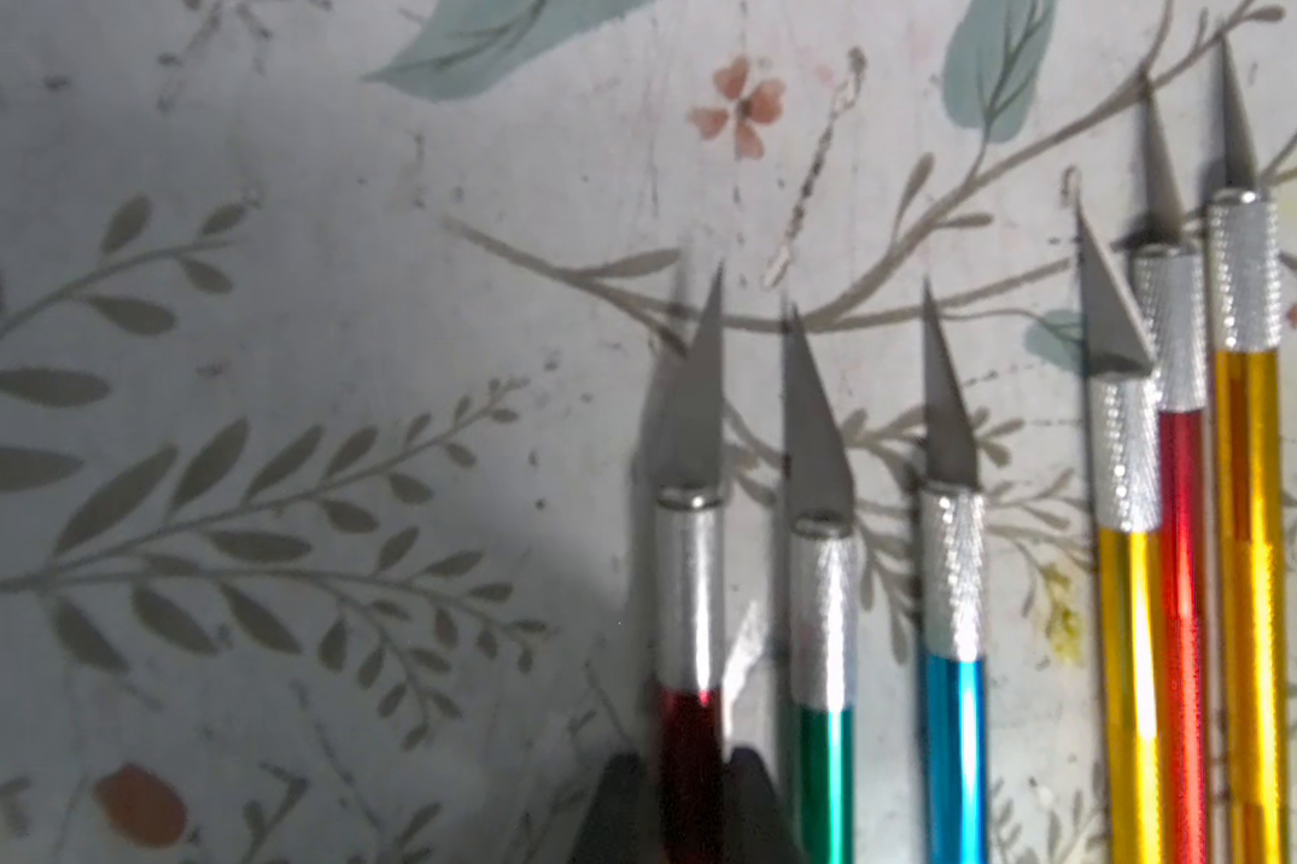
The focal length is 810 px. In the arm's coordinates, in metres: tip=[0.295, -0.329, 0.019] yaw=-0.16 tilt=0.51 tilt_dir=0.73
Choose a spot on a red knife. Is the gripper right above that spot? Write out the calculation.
Red knife: pixel (689, 585)
Where the gripper would land: (675, 789)
Gap right in the image ≈ 0.001 m
Gap up in the image ≈ 0.024 m
Image right, in the arm's axes = (cos(yaw), sin(yaw)) = (cos(-0.16), sin(-0.16)) = (0.987, -0.159)
Image up, in the arm's axes = (-sin(yaw), cos(yaw)) = (0.159, 0.987)
Move = gap right × image right + gap up × image up = 0.001 × (0.987, -0.159) + 0.024 × (0.159, 0.987) = (0.005, 0.024) m
Target = tip + move = (0.295, -0.329) + (0.005, 0.024) = (0.300, -0.305) m
Distance to move = √(0.005² + 0.024²) = 0.025 m
Lined up (within 0.02 m)? 0.025 ≥ 0.02, so no
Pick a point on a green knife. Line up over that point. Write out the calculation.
Green knife: pixel (822, 733)
Where the gripper would land: (675, 789)
Gap right in the image ≈ 0.017 m
Gap up in the image ≈ 0.005 m
Image right, in the arm's axes = (cos(yaw), sin(yaw)) = (cos(-0.16), sin(-0.16)) = (0.987, -0.159)
Image up, in the arm's axes = (-sin(yaw), cos(yaw)) = (0.159, 0.987)
Move = gap right × image right + gap up × image up = 0.017 × (0.987, -0.159) + 0.005 × (0.159, 0.987) = (0.018, 0.002) m
Target = tip + move = (0.295, -0.329) + (0.018, 0.002) = (0.313, -0.327) m
Distance to move = √(0.018² + 0.002²) = 0.018 m
Lined up to begin with (within 0.02 m)? 0.018 < 0.02, so yes
